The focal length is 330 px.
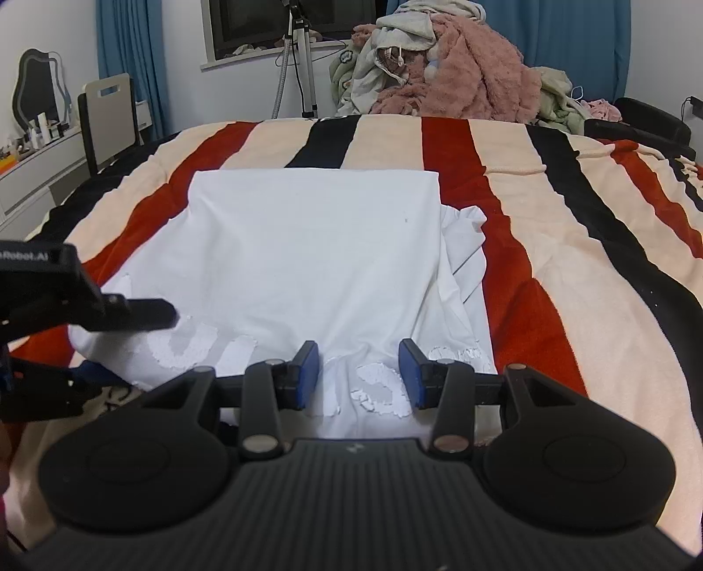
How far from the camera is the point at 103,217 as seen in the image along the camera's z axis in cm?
35.3

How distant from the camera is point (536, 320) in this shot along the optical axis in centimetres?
20.7

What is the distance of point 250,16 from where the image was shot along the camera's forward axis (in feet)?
4.271

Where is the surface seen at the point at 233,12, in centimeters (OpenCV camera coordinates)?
(-68.0, -143.8, 127.1)

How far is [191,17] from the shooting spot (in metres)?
1.206

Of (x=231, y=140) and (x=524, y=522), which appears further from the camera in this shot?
(x=231, y=140)

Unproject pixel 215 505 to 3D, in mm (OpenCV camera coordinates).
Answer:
(-23, 38, 39)

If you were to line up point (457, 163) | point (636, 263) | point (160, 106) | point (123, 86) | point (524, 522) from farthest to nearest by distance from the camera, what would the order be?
point (160, 106) → point (123, 86) → point (457, 163) → point (636, 263) → point (524, 522)

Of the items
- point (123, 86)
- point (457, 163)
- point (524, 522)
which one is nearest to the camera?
point (524, 522)

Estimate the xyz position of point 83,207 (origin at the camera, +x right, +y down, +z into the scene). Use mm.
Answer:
(-421, -100, 365)

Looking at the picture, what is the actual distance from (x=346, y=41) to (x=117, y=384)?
1.695 meters

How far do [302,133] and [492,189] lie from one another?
1.153ft

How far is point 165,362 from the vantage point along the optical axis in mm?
139

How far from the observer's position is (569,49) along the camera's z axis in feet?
3.725

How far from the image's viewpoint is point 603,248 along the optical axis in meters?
0.282

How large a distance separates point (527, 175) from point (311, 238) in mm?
364

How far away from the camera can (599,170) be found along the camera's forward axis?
0.426 m

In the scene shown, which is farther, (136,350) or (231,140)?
(231,140)

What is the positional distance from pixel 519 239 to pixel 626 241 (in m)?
0.159

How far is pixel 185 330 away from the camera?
155 mm

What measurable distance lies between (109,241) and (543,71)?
1.692 meters

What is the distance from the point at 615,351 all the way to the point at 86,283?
0.318m

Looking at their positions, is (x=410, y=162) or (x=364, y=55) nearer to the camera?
(x=410, y=162)
